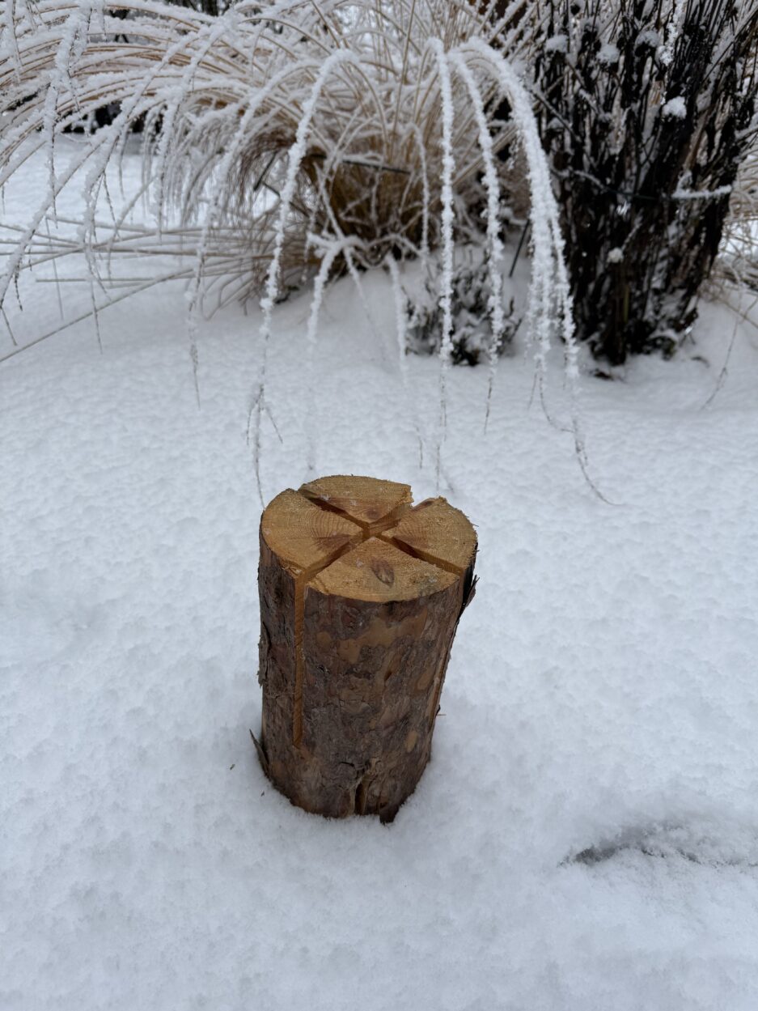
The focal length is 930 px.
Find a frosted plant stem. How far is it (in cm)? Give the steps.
Location: (277, 240)
Endpoints: (260, 503), (333, 53)
Span in the image = √((333 - 260)² + (503 - 53)²) = 456 px
Real span ≈ 57.1 cm
Depth = focal length · real span / span in the image = 930 · 57.1 / 456 = 116.5 cm
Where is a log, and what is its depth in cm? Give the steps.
Location: (357, 639)
Endpoints: (336, 815), (375, 478)
Span in the image = √((375 - 336)² + (815 - 478)²) = 339 px
Real span ≈ 31.0 cm
Depth = focal length · real span / span in the image = 930 · 31.0 / 339 = 85.0 cm
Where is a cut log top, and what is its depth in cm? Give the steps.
Location: (368, 540)
Endpoints: (260, 524), (473, 554)
Span in the image = √((473 - 260)² + (554 - 524)²) = 215 px
Real span ≈ 19.3 cm
Depth = focal length · real span / span in the image = 930 · 19.3 / 215 = 83.5 cm
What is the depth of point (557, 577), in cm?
118.5
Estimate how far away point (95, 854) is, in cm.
86.2
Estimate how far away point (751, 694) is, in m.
1.026
